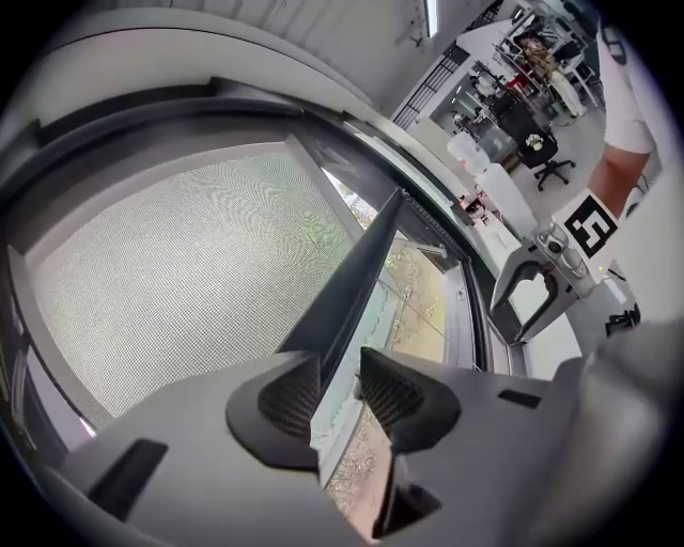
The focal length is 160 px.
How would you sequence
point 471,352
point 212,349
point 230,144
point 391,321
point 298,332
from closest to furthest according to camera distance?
point 298,332, point 212,349, point 471,352, point 230,144, point 391,321

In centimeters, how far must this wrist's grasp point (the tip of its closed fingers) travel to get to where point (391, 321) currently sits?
51.0

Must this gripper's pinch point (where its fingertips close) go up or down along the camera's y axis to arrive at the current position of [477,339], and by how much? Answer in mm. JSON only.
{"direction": "down", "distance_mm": 90}

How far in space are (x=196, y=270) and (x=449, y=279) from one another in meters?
0.717

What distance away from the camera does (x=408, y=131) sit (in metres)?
2.035

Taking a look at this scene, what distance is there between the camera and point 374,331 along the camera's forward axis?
1.754 ft

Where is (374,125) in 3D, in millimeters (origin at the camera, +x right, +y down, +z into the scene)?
(591, -2532, 2192)

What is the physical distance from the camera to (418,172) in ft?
5.462

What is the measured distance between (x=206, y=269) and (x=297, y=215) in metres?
0.281

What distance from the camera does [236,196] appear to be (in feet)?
1.066

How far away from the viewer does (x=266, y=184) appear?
39.3cm

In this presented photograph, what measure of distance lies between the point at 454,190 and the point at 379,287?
2.757m

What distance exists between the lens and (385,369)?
0.250 ft

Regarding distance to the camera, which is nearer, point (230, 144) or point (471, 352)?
point (471, 352)

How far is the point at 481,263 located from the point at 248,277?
0.738 metres

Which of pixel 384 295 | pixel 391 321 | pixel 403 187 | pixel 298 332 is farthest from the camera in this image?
pixel 384 295

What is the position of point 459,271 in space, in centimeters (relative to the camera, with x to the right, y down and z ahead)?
(39.9, 0.1, 47.2)

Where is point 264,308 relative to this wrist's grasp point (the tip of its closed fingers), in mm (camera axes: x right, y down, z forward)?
(-165, 23, 201)

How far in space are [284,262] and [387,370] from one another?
0.349 metres

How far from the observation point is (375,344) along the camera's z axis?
0.503 metres

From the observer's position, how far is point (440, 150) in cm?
196.9

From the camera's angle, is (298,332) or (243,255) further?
(243,255)

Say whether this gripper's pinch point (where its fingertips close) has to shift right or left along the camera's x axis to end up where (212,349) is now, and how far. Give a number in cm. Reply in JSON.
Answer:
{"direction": "left", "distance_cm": 22.9}

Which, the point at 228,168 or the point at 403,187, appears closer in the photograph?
the point at 228,168

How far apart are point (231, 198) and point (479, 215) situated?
2.453m

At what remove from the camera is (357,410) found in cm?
35.6

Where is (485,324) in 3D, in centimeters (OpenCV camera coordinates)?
(32.7, 11.9, 28.1)
